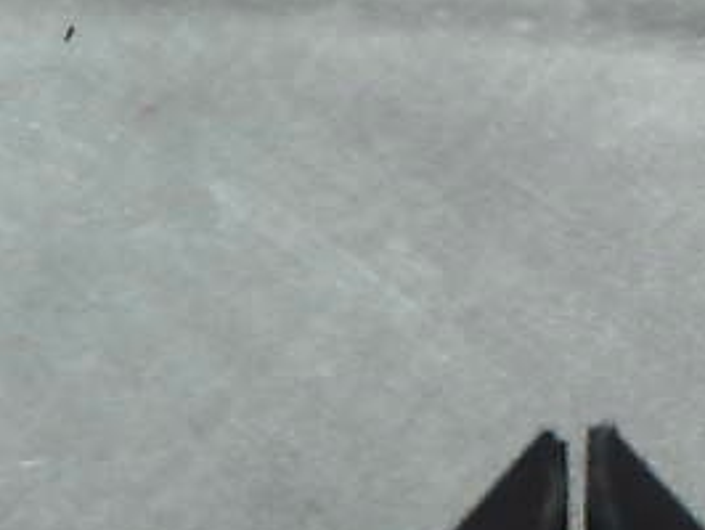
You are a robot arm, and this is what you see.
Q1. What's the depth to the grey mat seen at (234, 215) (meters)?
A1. ~0.399 m

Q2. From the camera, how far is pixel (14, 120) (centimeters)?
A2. ~43.8 cm

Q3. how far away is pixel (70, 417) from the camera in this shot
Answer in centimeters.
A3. ~38.9 cm

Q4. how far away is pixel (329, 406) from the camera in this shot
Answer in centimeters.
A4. ~36.6 cm

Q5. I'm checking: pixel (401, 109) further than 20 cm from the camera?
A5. Yes

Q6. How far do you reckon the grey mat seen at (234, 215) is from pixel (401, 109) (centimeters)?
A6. ~6.4 cm

